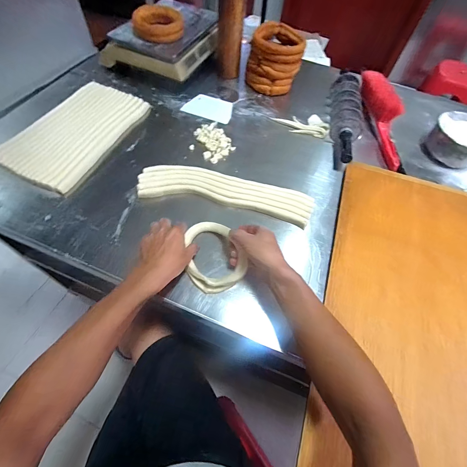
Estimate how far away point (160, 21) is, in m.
0.777
